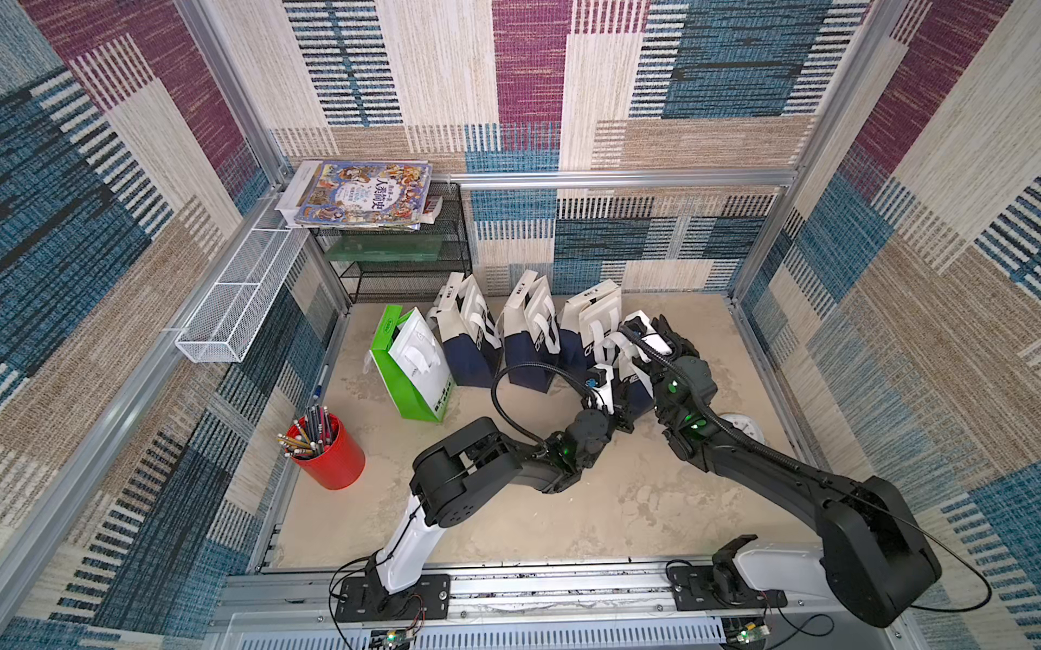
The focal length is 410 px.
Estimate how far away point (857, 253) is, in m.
0.82
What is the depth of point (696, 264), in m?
1.20
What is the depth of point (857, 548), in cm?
41.7
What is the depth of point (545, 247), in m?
1.15
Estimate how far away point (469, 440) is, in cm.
55.8
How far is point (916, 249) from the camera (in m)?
0.69
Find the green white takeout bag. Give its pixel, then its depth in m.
(409, 360), 0.808 m
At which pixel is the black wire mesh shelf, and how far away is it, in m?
(370, 265), 1.159 m
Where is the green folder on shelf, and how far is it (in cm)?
(368, 247), 100.0 cm
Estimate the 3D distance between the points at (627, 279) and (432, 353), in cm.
64.7
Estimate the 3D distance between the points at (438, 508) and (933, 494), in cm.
80.2
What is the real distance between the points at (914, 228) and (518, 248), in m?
0.81
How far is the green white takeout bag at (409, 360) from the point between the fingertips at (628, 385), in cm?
45.4
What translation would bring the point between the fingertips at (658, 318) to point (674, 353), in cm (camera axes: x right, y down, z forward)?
0.2, 6.5, -8.2
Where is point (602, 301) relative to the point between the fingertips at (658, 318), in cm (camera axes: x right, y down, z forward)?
-10.1, -3.5, 4.4
